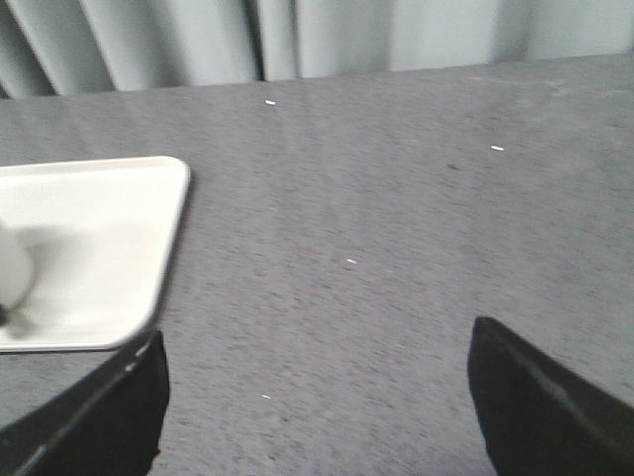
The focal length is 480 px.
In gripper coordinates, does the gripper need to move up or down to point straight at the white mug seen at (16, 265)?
Down
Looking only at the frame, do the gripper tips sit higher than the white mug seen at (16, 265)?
No
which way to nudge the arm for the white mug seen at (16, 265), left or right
Left
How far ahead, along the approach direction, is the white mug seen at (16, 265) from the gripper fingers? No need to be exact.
0.27 metres
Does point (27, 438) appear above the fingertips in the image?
No
